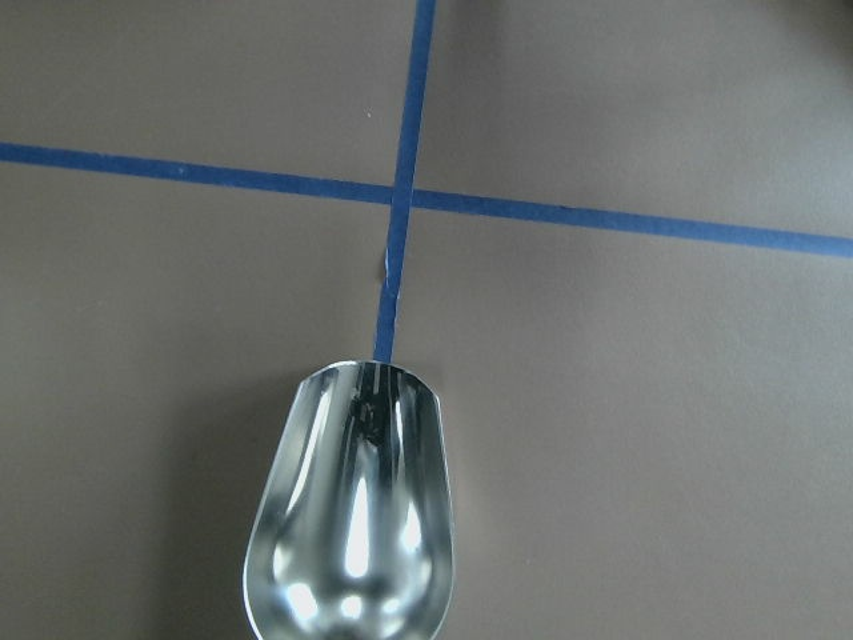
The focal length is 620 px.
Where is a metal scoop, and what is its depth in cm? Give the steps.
Location: (351, 552)
Endpoints: (261, 500), (449, 500)
Size in the image = 449 - 261 = 188 px
Physical size ~ 9.1 cm
Depth = focal length * physical size / size in the image = 620 * 9.1 / 188 = 30.0 cm
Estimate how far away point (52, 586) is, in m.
0.323
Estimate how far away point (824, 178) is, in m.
0.328
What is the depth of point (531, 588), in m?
0.323
